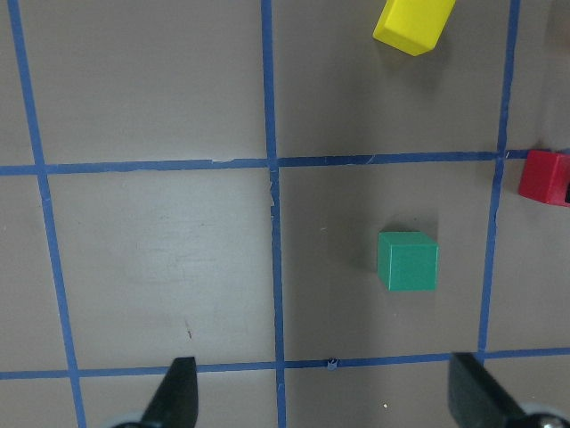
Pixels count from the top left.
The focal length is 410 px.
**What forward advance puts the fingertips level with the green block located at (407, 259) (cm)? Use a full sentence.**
The gripper's remaining advance to be level with the green block located at (407, 259) is 25.2 cm.

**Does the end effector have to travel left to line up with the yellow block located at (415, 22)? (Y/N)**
N

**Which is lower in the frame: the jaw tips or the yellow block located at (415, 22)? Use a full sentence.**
The jaw tips are lower in the frame.

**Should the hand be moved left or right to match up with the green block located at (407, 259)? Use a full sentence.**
Relative to the gripper, the green block located at (407, 259) is on the right.

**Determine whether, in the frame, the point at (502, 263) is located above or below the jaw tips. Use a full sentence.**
In the frame, the point at (502, 263) is above the jaw tips.

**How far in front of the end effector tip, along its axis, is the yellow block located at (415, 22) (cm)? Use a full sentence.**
The forward distance from the fingertips along the approach axis to the yellow block located at (415, 22) is 22.5 cm.

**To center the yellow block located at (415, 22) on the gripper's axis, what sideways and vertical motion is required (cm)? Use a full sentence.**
The alignment correction needed for the yellow block located at (415, 22) in gripper coordinates is 9.8 cm to the right and 20.2 cm up.

